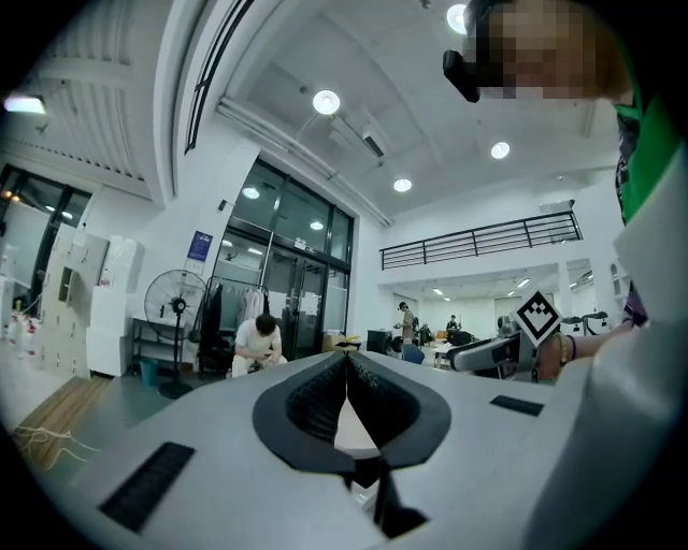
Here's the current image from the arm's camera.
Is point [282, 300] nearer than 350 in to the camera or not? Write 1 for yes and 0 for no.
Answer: 1
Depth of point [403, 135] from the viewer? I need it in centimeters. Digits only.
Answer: 352
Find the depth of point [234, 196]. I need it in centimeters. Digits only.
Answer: 263
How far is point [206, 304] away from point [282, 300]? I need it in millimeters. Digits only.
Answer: 1643
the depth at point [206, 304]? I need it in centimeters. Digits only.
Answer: 209
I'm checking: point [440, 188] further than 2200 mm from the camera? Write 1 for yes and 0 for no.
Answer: 1
